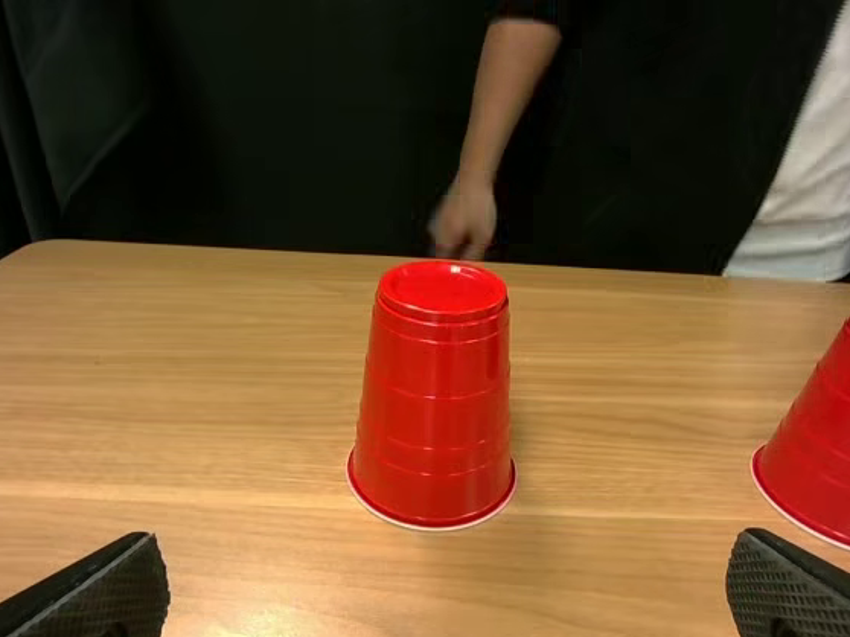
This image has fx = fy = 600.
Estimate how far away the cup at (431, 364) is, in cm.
30.0
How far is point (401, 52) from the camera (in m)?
0.621
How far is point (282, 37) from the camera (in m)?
0.605
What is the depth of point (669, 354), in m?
0.470
